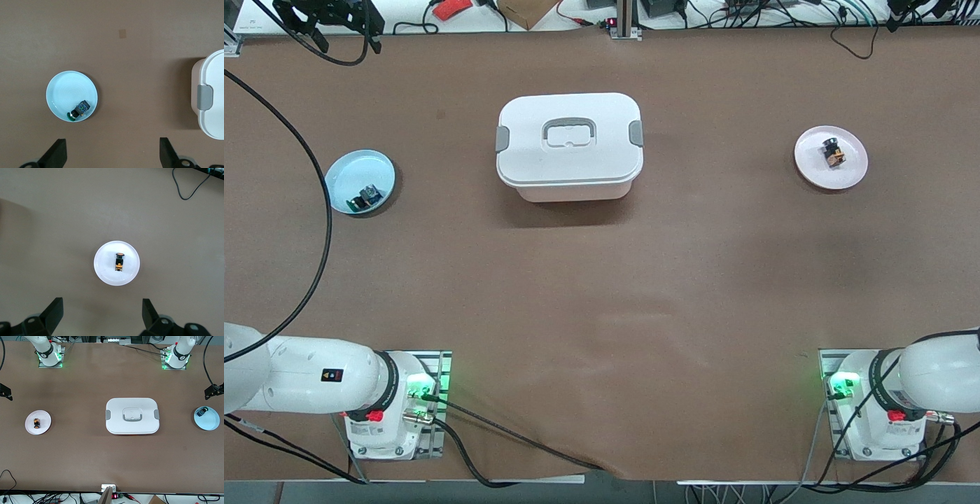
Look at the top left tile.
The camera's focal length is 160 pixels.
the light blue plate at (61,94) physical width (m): 0.186
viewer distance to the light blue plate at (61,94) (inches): 22.6
